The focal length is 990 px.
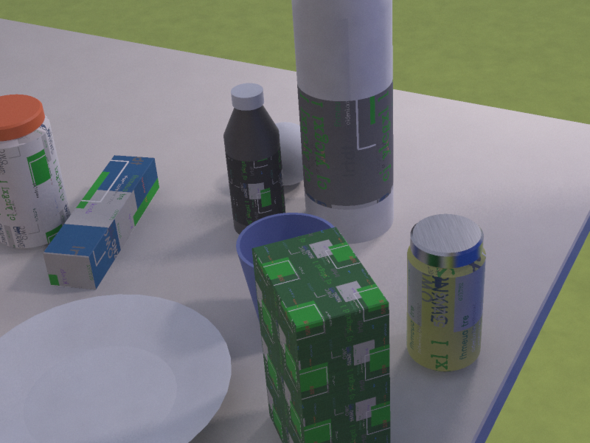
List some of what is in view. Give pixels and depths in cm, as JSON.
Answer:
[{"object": "jar", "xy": [445, 292], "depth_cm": 75.3}]

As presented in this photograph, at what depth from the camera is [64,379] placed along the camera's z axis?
2.693 ft

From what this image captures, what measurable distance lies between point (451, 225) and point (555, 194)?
286 mm

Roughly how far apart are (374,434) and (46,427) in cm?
26.5

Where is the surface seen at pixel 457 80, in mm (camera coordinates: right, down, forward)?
(516, -448, 3141)

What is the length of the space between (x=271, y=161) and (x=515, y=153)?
0.989 ft

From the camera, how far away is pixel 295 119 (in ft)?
3.86

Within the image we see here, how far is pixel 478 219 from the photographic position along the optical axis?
982 millimetres

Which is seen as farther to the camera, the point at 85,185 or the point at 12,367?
the point at 85,185

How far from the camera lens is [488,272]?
35.88 inches

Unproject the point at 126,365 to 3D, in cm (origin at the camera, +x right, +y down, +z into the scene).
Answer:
(-14.2, 12.0, 83.1)

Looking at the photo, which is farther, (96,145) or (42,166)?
(96,145)

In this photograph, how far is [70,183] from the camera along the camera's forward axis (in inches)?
42.83

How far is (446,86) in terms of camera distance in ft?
10.21

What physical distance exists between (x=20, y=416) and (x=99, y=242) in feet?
0.64

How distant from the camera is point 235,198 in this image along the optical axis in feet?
3.15

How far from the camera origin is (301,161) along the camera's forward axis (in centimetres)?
101.9

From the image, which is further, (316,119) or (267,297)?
(316,119)
